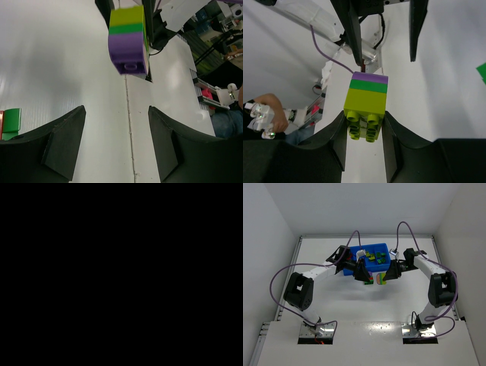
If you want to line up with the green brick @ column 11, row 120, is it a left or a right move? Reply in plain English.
The side of the gripper that the green brick @ column 11, row 120 is on is the left.
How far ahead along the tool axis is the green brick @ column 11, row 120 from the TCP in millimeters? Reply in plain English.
Ignoring sideways offset, the green brick @ column 11, row 120 is ahead of the fingertips along the approach axis by 25 mm.
